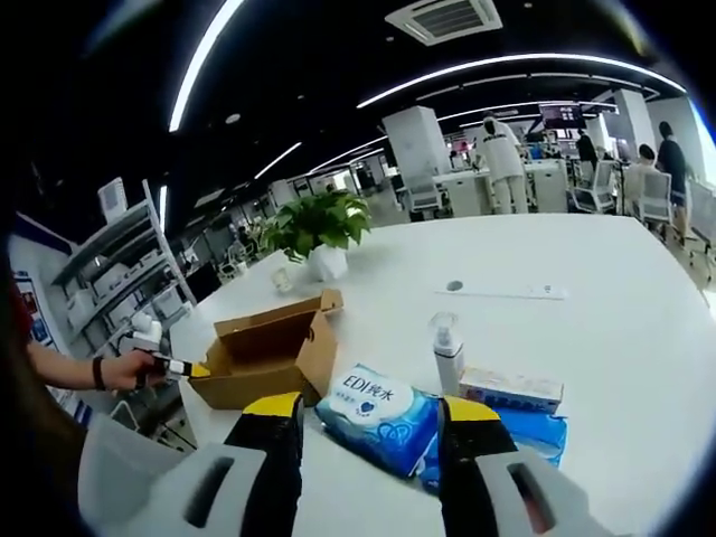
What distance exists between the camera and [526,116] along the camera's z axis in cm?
374.5

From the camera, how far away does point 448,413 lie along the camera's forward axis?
0.287ft

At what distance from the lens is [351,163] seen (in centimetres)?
536.6

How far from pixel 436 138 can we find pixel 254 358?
18.590 feet

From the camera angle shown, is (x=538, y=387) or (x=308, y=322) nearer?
(x=538, y=387)

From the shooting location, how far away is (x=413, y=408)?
0.720 ft

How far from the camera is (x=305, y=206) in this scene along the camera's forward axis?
0.670 m

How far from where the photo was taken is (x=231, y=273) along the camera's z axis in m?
4.409

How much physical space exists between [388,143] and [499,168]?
4.051 meters

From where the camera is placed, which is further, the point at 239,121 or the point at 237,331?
the point at 239,121

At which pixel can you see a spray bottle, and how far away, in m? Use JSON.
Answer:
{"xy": [448, 352], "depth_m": 0.241}

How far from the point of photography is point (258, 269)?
58.53 inches

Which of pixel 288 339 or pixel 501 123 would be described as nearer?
pixel 288 339

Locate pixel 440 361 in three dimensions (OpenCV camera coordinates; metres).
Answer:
(0.080, 0.084, 0.254)

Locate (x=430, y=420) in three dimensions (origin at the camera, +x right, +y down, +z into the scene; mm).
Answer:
(62, 136, 214)

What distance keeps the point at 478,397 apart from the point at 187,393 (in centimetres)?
67.1

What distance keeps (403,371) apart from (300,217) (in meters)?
0.551

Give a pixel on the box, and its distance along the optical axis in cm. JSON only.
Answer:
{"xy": [269, 352], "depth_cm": 48.4}

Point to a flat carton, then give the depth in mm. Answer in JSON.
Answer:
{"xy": [509, 389], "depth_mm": 191}

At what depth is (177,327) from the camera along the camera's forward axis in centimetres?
105.7

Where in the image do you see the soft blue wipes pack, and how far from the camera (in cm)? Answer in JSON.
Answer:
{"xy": [364, 392], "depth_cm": 25.3}
